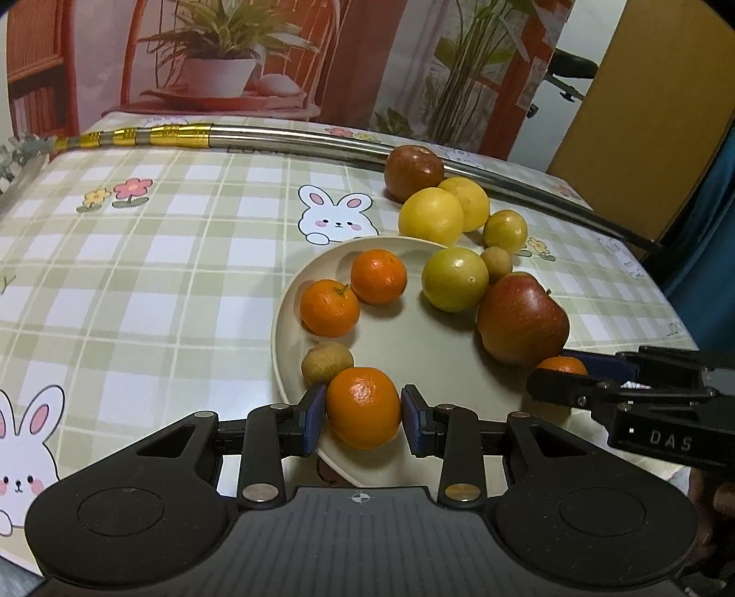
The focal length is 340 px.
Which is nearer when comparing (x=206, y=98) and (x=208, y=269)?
(x=208, y=269)

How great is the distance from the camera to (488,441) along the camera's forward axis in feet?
0.304

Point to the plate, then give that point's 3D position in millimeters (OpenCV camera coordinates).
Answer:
(294, 294), at (-38, -9, 196)

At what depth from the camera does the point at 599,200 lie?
58.7 cm

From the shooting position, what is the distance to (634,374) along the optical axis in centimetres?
16.5

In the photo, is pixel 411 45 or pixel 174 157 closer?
pixel 174 157

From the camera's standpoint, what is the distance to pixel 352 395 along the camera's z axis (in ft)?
0.444

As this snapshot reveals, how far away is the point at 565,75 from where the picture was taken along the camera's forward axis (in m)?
0.711

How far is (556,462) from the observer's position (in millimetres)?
64

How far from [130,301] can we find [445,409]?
20.0cm

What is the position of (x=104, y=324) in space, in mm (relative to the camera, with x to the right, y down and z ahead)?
(-161, 9, 171)

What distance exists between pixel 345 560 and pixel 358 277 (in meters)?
0.181

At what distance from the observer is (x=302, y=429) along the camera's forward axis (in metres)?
0.101

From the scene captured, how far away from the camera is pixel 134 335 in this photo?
0.572 feet

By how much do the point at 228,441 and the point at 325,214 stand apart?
242mm

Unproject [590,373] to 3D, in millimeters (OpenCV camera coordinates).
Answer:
(150, 42, 185)

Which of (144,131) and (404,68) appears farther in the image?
(404,68)

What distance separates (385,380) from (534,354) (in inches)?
4.37
